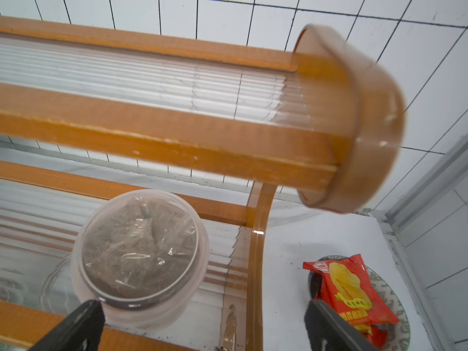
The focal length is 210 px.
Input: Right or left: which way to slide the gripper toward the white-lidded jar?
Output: Left for the white-lidded jar.
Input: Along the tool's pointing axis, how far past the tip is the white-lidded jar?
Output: 3.1 cm or so.
